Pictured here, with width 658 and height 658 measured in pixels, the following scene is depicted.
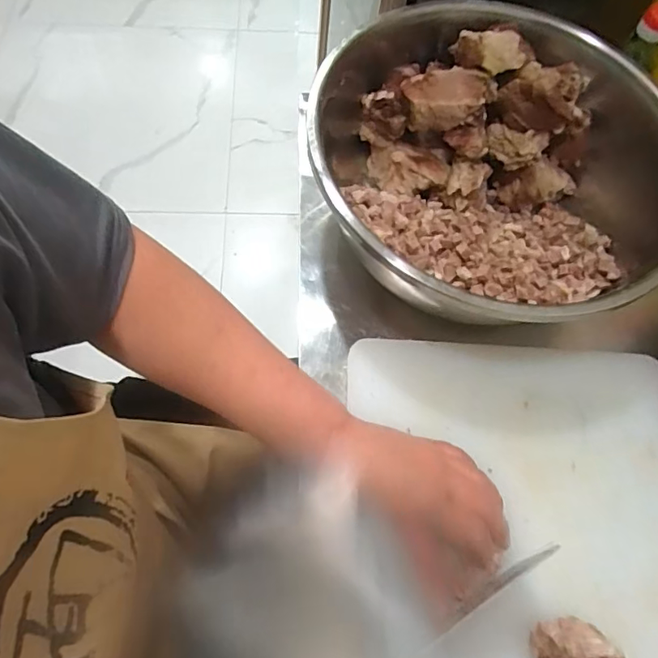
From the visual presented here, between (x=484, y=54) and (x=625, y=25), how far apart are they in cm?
20.1

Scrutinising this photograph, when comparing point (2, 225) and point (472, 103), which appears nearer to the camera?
point (2, 225)

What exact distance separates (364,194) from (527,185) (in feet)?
0.588

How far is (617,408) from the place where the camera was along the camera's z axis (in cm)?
48.9

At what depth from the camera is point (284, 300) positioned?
1588mm

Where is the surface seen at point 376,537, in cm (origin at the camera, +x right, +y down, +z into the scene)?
(3.5, 15.4, 39.6)

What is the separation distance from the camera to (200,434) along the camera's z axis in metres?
0.553

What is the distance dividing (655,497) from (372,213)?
35.0 centimetres

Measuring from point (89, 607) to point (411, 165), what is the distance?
47.2 cm

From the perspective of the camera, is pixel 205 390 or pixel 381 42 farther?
pixel 381 42

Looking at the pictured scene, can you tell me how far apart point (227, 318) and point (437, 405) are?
20.7 cm

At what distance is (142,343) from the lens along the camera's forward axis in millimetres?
377

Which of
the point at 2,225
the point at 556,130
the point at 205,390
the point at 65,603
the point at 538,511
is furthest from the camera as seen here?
the point at 556,130

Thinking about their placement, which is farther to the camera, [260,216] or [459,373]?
[260,216]

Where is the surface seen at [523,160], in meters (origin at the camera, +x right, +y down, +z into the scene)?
(0.202, -0.176, 0.543)

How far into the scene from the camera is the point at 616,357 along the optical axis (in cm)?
51.3

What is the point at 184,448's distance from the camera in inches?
21.38

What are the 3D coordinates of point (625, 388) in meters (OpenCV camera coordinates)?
(0.276, 0.055, 0.498)

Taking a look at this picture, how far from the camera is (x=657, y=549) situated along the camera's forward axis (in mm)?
441

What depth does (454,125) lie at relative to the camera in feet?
1.714

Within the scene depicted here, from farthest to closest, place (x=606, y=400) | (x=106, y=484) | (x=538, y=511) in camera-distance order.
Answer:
(x=606, y=400), (x=538, y=511), (x=106, y=484)

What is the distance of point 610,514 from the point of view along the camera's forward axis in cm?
44.6

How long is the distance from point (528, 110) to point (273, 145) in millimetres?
1311
